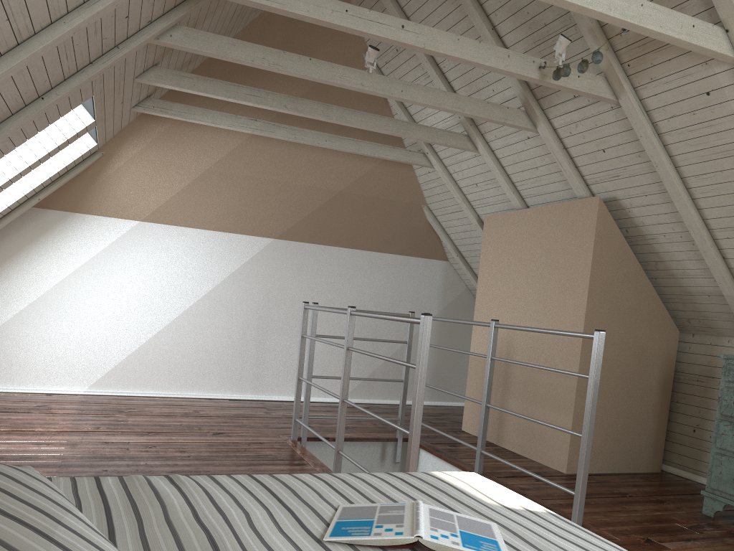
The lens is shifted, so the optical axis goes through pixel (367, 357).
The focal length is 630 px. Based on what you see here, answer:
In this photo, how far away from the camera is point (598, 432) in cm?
360

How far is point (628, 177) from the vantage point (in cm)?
325

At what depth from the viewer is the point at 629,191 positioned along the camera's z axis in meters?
3.32

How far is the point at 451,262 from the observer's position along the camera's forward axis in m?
5.58

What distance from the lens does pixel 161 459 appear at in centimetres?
307

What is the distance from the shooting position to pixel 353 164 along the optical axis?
474 centimetres

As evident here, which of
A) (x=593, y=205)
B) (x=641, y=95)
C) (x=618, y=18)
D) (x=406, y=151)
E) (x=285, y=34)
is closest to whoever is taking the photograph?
(x=618, y=18)

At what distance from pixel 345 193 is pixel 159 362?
6.34 ft

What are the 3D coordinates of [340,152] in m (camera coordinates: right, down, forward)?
(-0.20, -1.51, 4.65)

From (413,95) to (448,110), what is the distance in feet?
0.72

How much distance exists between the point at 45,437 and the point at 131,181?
2000 mm

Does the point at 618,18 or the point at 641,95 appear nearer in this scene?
the point at 618,18

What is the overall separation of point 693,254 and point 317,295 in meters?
2.84

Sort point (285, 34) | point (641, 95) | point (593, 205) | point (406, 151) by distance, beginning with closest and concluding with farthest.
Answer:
point (641, 95) < point (593, 205) < point (285, 34) < point (406, 151)

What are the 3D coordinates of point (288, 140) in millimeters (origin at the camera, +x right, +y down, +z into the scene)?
(-521, -1440, 4181)

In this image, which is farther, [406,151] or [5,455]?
[406,151]

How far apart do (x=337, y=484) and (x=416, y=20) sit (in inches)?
126

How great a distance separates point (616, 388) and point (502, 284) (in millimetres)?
1047

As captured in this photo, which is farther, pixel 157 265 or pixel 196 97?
pixel 157 265

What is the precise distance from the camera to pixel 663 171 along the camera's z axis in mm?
2999

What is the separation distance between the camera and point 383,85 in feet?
10.2

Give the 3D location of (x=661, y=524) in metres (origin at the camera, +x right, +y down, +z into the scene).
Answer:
(1.29, 0.73, 2.76)

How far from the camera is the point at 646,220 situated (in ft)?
11.1
